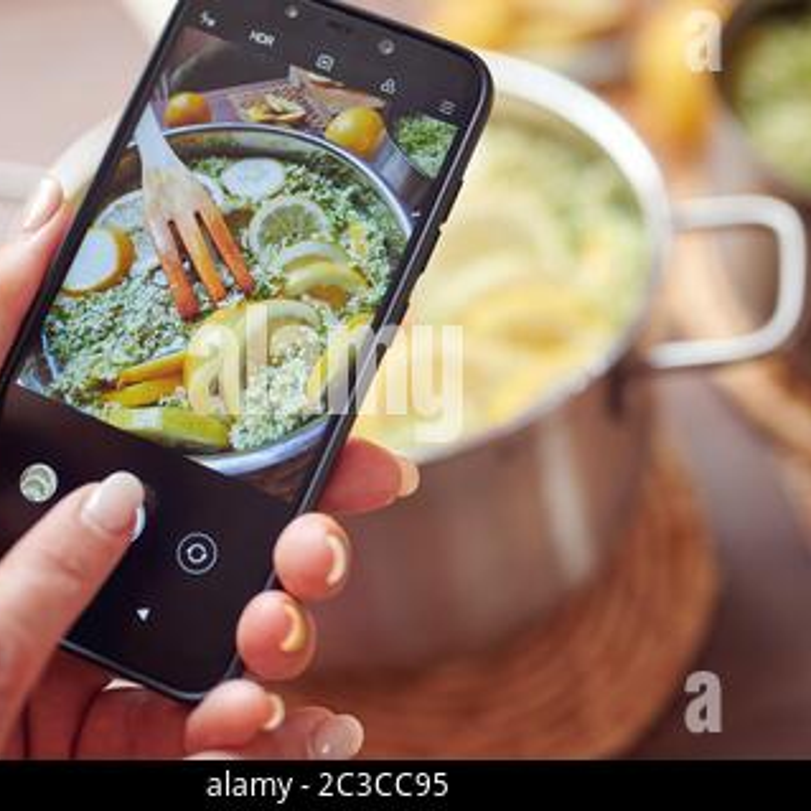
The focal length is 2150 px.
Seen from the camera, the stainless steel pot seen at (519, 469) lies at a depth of 0.783 meters.
